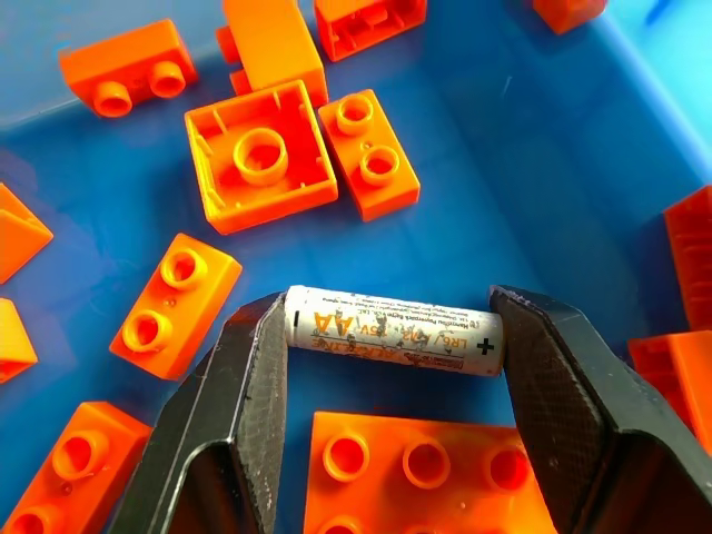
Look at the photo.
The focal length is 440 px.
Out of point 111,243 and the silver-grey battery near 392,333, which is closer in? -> Should be the silver-grey battery near 392,333.
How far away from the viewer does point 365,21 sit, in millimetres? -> The depth is 130 millimetres.
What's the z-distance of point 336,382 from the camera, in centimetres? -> That's 10.6 centimetres.
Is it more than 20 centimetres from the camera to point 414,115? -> No.
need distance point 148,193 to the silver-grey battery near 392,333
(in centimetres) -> 8.1 centimetres or so.
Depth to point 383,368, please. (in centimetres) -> Point 383,368 sits about 10.6 centimetres away.
